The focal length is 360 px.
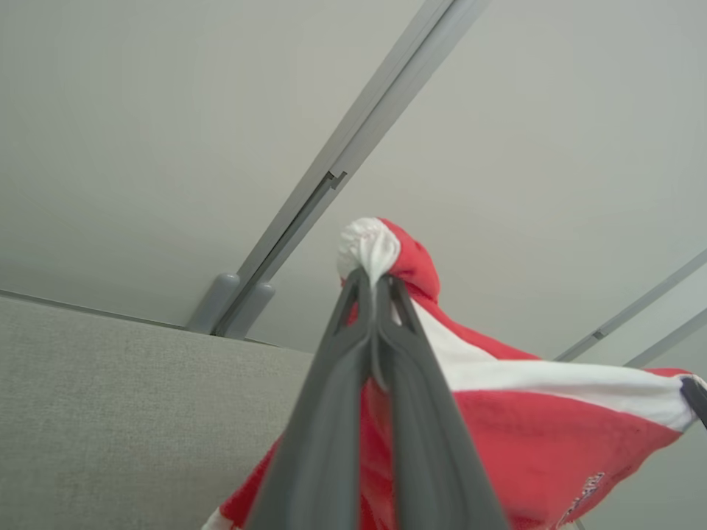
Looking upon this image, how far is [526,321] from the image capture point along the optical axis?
3.107ft

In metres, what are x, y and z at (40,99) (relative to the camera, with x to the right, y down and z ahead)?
(-0.355, -0.188, 0.415)

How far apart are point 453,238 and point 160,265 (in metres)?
0.514

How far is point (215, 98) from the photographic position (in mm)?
451

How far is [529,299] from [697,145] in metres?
0.476

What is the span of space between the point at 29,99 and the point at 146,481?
1.424ft

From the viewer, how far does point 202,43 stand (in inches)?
16.10

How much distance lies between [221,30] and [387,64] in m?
0.204

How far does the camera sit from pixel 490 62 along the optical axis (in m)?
0.484

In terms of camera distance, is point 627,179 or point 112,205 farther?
point 627,179

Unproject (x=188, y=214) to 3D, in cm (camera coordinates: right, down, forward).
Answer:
(-24.1, -7.5, 54.7)

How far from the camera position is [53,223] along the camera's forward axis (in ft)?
1.689

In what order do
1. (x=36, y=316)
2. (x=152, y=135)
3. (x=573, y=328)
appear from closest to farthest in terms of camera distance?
(x=36, y=316), (x=152, y=135), (x=573, y=328)

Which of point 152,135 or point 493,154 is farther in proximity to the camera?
point 493,154

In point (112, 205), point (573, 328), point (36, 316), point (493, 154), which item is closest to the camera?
point (36, 316)

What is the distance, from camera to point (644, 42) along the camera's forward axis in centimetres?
49.6

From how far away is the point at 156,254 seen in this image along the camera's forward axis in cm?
58.2

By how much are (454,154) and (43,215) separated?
0.597 m

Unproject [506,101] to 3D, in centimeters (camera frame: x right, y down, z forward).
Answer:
(23.5, -25.2, 52.8)

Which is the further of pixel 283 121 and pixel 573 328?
pixel 573 328

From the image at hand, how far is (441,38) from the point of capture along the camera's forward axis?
0.457 meters

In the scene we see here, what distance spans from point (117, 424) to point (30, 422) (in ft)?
0.166

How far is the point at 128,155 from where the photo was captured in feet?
1.559
